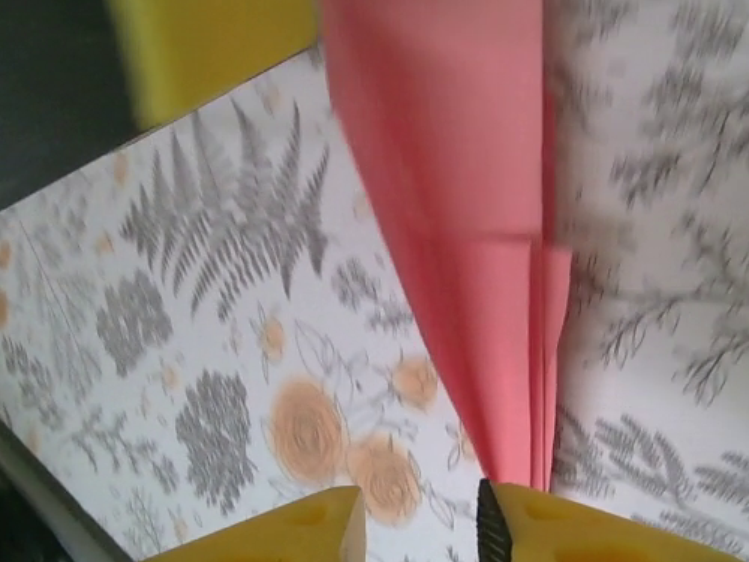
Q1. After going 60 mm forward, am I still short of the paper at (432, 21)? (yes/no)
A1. yes

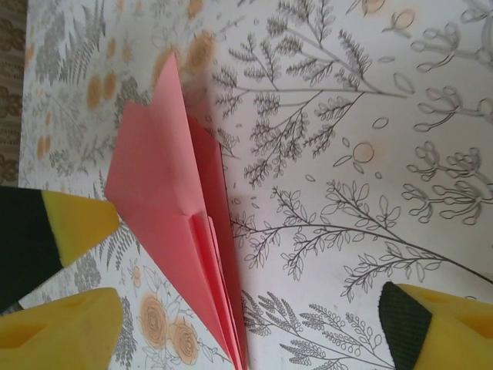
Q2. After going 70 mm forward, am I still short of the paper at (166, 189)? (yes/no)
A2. yes

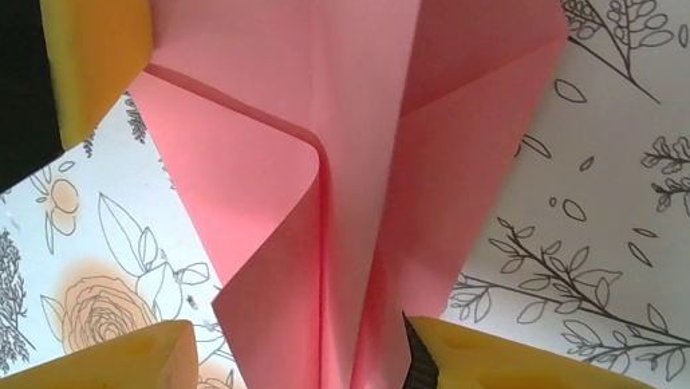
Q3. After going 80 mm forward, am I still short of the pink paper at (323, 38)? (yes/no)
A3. no

